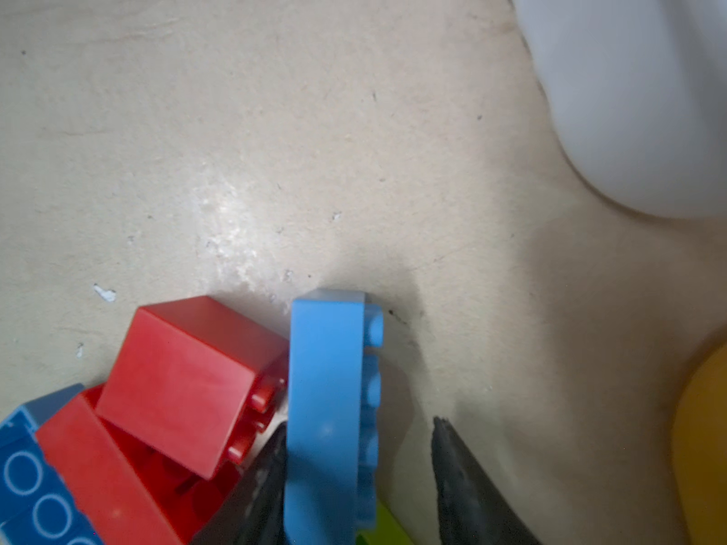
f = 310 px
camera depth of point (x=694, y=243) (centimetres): 10.0
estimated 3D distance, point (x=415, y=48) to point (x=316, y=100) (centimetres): 3.9
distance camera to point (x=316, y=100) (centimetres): 11.1
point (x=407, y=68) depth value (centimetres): 10.8
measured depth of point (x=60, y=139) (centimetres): 12.0
